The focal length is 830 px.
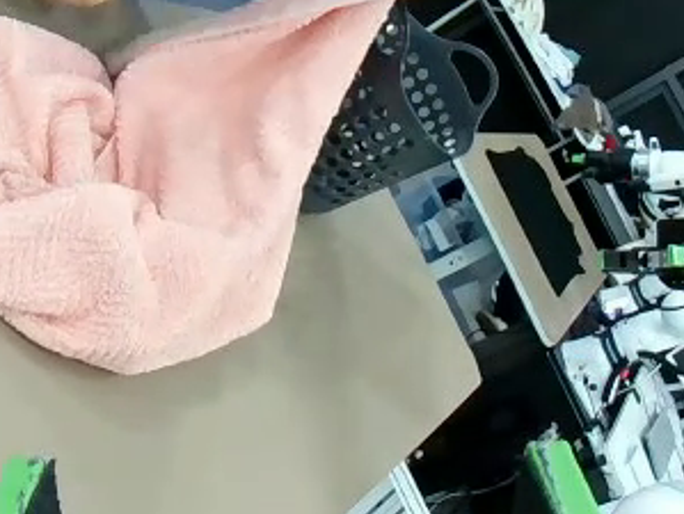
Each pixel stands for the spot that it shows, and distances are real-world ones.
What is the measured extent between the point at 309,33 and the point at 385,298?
0.470m

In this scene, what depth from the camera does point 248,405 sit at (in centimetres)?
71.8

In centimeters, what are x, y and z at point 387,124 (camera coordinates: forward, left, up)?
(82.8, -4.7, 13.4)

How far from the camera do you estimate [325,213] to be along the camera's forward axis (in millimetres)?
1010

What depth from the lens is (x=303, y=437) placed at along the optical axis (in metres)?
0.761

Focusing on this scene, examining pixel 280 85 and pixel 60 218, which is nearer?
pixel 60 218

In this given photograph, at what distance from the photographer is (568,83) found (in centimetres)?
466.0

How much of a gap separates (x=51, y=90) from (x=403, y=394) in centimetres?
54.7

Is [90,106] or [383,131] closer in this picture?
[90,106]

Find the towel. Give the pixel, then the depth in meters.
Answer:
[113,190], 0.559 meters

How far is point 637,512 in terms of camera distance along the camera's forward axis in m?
0.902

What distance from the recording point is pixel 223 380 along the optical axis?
0.701 meters

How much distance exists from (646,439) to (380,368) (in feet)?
5.521

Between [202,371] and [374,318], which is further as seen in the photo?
[374,318]

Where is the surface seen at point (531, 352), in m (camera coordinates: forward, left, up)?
(2.050, -0.481, -0.242)

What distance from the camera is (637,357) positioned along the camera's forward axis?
81.86 inches

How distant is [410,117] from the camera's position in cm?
81.4

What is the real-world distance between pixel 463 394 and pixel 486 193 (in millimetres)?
1059
